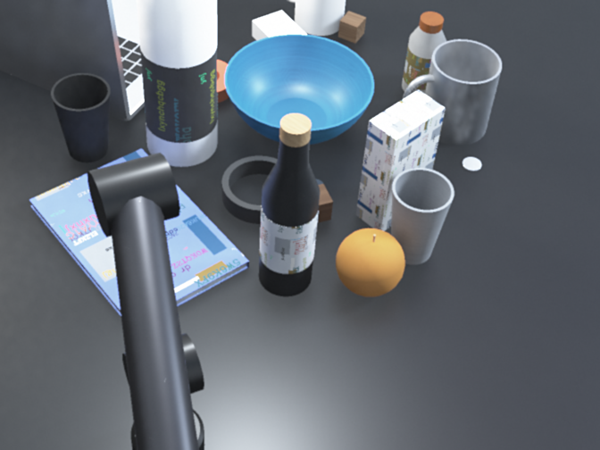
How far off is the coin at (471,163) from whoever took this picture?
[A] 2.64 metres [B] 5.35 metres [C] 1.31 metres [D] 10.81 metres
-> [C] 1.31 metres
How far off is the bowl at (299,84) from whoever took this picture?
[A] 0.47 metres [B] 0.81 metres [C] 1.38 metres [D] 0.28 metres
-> [C] 1.38 metres
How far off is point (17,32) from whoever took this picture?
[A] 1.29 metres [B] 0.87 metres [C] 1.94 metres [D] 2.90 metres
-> [A] 1.29 metres
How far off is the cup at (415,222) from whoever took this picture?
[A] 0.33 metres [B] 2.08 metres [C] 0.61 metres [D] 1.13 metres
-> [D] 1.13 metres
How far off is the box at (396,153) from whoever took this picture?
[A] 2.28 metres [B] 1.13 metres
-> [B] 1.13 metres
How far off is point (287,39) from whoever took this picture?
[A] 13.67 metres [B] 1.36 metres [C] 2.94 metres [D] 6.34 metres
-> [B] 1.36 metres
